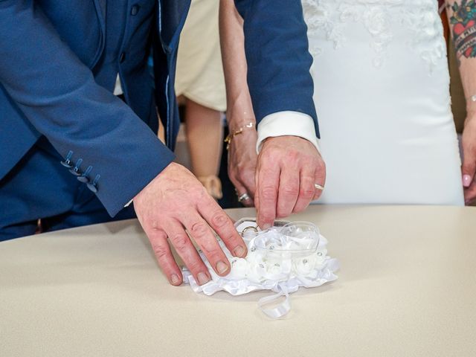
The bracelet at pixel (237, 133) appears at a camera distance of 1.8m.
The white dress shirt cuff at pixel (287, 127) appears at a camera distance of 1.5m.
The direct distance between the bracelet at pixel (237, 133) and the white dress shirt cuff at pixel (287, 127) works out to 0.3m.
